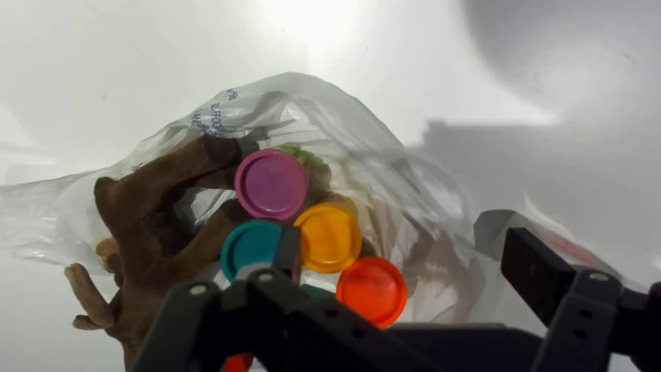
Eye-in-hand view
Operator: Compared with the point at (435, 343), is the point at (614, 267) farther from the camera?
Robot: Yes.
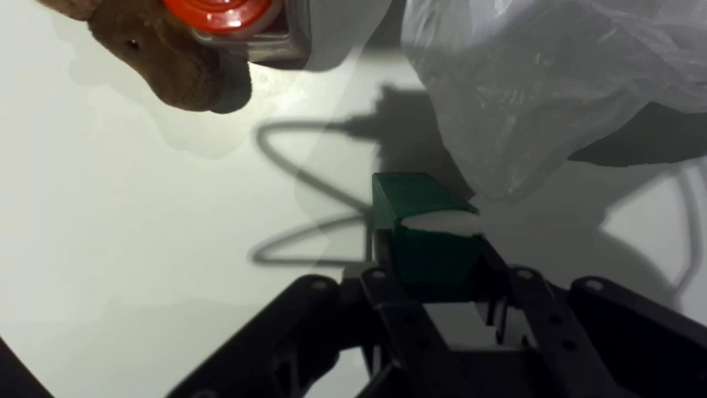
Operator: Compared with the point at (374, 35), is the point at (616, 270) farther from the camera?
Robot: Yes.
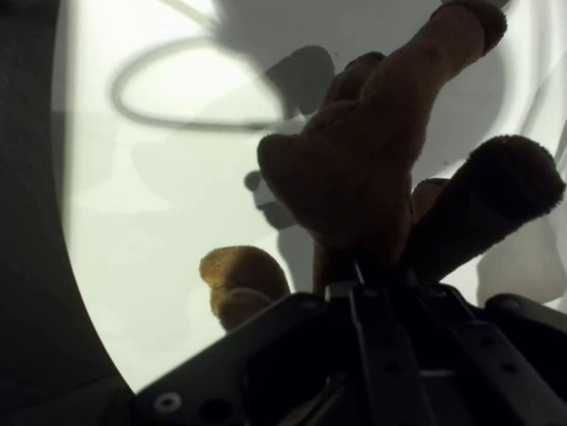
Operator: Compared with the point at (84, 23), is the point at (155, 328) farther from the camera?
Robot: Yes.
